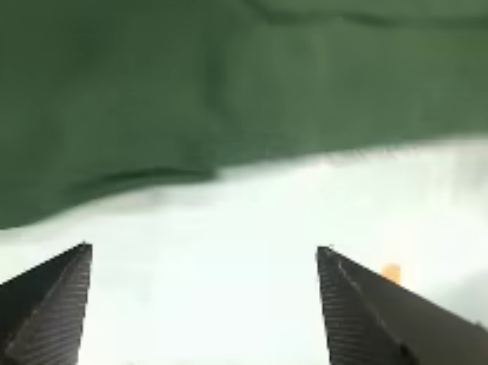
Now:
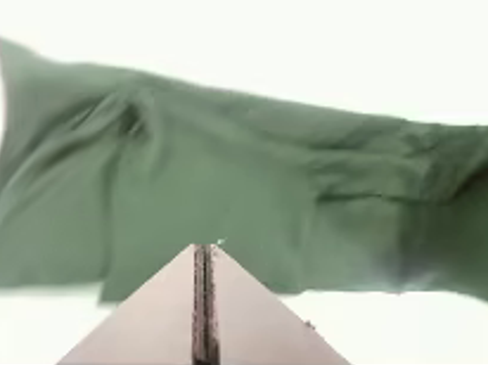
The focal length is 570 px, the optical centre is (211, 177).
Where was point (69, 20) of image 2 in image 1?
out of view
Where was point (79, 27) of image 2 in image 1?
out of view
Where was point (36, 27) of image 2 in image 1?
out of view
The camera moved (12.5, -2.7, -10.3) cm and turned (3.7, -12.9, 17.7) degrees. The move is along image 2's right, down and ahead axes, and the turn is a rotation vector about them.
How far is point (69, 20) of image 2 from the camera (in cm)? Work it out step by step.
Same point in image 1: out of view, so can't triangulate
Depth by eye ≈ 39.2 cm
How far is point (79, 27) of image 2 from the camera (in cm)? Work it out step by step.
Same point in image 1: out of view, so can't triangulate
Depth by eye ≈ 39.6 cm
